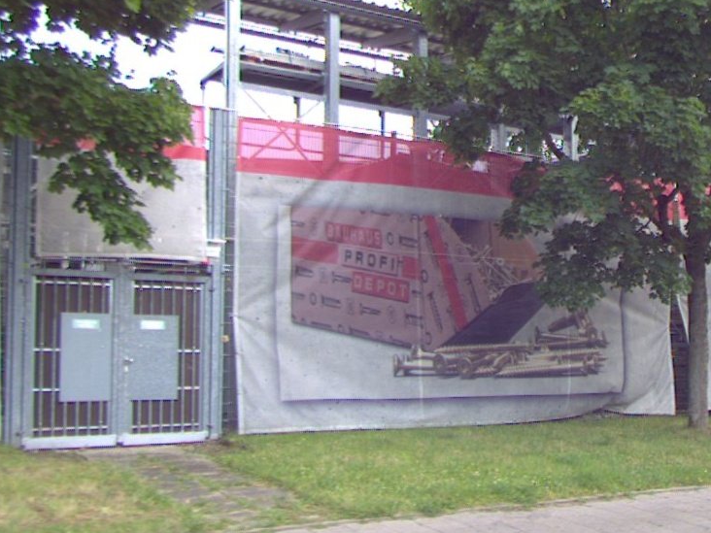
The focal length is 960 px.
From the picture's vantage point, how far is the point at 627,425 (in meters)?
12.6

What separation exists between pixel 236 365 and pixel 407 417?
7.89 feet

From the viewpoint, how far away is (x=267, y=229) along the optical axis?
508 inches

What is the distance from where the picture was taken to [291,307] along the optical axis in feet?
42.8

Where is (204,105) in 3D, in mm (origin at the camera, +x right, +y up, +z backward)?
(-1864, 1953, -12795)

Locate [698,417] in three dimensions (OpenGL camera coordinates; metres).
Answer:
(5.02, -2.12, -13.37)

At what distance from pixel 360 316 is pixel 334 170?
1.95 metres

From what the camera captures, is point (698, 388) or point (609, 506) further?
point (698, 388)

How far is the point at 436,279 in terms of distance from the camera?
13.8 meters

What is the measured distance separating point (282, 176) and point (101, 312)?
2.84 m

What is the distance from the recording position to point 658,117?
10.1 metres

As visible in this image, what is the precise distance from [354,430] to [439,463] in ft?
8.41

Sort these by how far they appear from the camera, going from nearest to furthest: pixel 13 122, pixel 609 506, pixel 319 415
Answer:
pixel 609 506 → pixel 13 122 → pixel 319 415

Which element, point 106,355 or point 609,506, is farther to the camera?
point 106,355

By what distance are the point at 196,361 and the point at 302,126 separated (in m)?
3.28

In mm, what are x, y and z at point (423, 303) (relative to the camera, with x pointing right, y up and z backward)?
(977, -503, -13610)

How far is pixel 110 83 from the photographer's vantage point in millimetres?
9905

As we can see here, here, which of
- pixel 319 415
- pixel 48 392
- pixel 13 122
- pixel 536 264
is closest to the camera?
pixel 13 122

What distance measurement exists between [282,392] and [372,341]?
144cm

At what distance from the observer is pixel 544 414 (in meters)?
14.1

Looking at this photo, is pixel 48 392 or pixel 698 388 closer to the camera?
pixel 48 392

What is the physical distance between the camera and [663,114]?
9.95 meters

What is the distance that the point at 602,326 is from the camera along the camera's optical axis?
15196 millimetres
